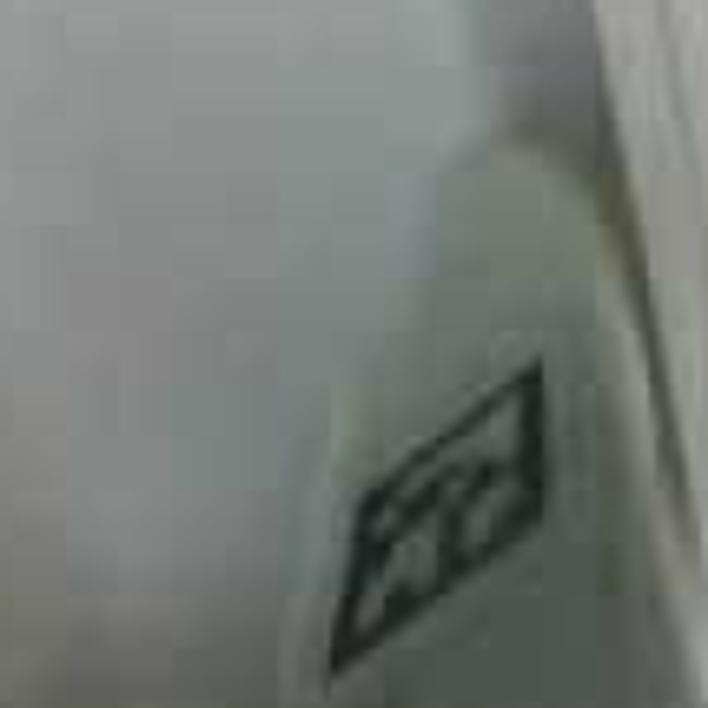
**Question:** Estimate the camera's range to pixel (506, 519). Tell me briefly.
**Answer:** 3.2 inches from the camera.

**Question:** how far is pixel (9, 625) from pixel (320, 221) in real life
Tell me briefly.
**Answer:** Best guess: 2.4 inches.

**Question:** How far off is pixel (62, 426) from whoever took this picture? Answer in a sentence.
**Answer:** I'd estimate 6.3 inches.

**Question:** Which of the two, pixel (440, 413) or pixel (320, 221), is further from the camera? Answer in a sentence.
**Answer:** Pixel (320, 221) is the more distant one.

